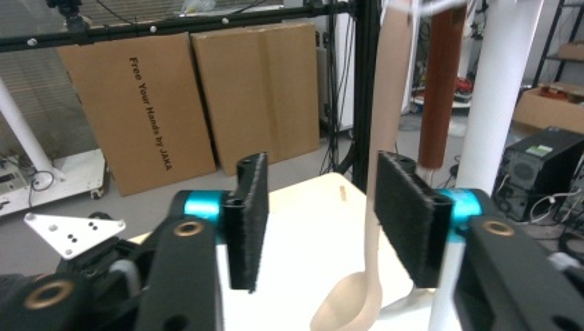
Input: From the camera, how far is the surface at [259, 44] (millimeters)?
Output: roughly 1765 mm
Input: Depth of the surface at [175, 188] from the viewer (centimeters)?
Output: roughly 194.7 cm
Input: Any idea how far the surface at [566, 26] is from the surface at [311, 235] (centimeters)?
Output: roughly 311.2 cm
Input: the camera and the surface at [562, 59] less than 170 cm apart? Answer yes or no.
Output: no
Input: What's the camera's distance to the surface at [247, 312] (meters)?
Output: roughly 0.458 m
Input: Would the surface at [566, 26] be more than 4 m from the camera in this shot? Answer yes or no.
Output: no
